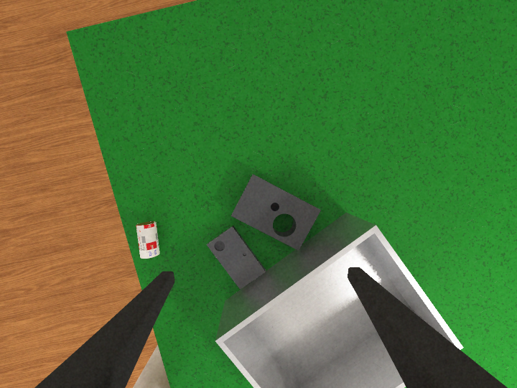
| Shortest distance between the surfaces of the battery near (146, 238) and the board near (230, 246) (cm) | 8.8 |
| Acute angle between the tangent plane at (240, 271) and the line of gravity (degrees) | 90 |
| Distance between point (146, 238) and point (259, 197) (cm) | 21.3 |
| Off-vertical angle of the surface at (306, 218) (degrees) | 90 |
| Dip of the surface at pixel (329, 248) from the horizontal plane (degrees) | 90 |
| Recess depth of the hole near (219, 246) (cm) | 0.7 |
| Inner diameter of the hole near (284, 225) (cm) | 4.2 |
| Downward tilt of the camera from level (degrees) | 85 |
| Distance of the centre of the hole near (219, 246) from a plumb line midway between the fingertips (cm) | 10.7 |
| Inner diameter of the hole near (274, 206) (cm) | 1.5 |
